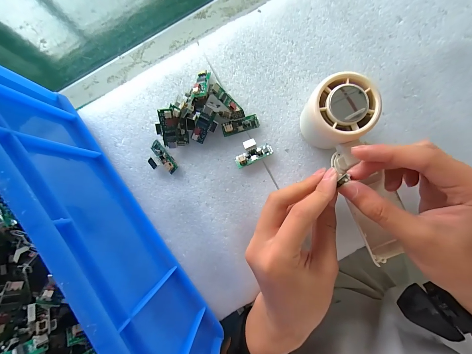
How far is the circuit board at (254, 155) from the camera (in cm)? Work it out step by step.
Edges: (236, 162), (270, 146)
True size ≈ 4.0 cm
Apparent size = sqrt((270 - 236)^2 + (162 - 146)^2) = 38 px
Focal length ≈ 230 px
Distance = focal length * true size / apparent size = 230 * 4.0 / 38 = 24.2 cm
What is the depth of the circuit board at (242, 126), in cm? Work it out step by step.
Edges: (222, 130), (258, 120)
True size ≈ 3.9 cm
Apparent size = sqrt((258 - 222)^2 + (130 - 120)^2) = 37 px
Distance = focal length * true size / apparent size = 230 * 3.9 / 37 = 24.2 cm
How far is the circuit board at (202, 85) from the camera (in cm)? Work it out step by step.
Edges: (203, 71), (198, 97)
True size ≈ 2.7 cm
Apparent size = sqrt((203 - 198)^2 + (97 - 71)^2) = 26 px
Distance = focal length * true size / apparent size = 230 * 2.7 / 26 = 23.9 cm
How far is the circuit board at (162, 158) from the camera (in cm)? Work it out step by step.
Edges: (151, 147), (172, 174)
True size ≈ 3.7 cm
Apparent size = sqrt((172 - 151)^2 + (174 - 147)^2) = 34 px
Distance = focal length * true size / apparent size = 230 * 3.7 / 34 = 25.0 cm
